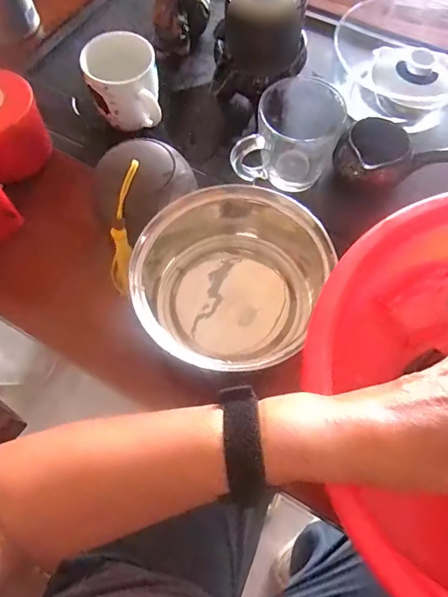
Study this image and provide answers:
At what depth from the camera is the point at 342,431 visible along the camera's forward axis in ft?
0.775

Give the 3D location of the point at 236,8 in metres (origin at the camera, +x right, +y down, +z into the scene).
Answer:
(0.012, -0.293, 0.444)

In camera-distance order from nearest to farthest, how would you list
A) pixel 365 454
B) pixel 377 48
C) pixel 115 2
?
1. pixel 365 454
2. pixel 377 48
3. pixel 115 2

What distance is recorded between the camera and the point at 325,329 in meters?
0.317

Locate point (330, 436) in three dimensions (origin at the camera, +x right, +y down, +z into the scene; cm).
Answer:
(5.7, 7.4, 23.6)

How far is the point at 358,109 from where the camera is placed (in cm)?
56.8

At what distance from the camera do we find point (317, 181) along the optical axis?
521 millimetres

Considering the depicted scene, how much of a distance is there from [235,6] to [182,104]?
0.202m

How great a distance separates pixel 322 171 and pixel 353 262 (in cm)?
21.7

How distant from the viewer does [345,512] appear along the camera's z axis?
0.272 meters

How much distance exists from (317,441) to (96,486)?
4.86 inches

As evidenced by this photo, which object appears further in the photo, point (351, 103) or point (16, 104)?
point (351, 103)

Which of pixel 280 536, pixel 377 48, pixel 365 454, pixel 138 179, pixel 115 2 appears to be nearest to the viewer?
pixel 365 454

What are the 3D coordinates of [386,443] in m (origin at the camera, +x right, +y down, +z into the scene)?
(0.087, 0.078, 0.236)

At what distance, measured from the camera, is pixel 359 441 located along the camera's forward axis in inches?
9.26

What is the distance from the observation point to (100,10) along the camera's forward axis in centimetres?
68.1

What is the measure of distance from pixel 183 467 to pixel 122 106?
44.0 centimetres

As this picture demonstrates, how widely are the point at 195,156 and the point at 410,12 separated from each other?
0.384 m

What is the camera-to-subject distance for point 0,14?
1.971 feet

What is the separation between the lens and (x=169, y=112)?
2.058 feet

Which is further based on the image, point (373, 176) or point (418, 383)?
point (373, 176)

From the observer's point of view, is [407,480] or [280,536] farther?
[280,536]

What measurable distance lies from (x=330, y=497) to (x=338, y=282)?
149 millimetres
